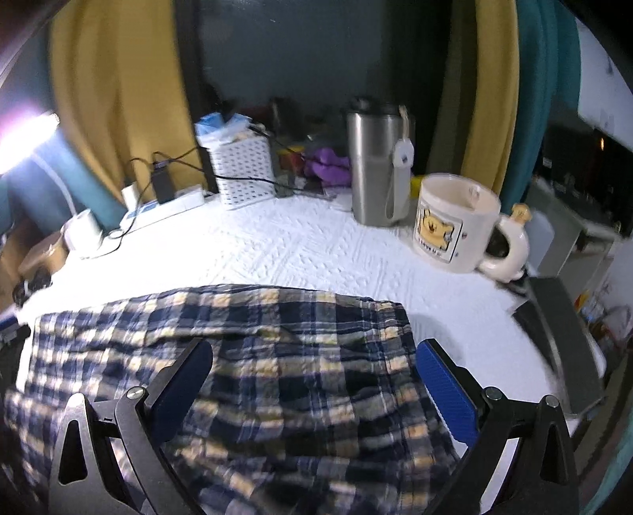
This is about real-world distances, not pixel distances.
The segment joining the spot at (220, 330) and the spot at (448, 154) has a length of 61.5cm.
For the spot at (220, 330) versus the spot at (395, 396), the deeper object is the spot at (220, 330).
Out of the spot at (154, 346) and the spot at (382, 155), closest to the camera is the spot at (154, 346).
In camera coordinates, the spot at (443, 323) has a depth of 19.4cm.
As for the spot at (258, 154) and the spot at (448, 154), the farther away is the spot at (448, 154).
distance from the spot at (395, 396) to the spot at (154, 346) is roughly 20.7cm
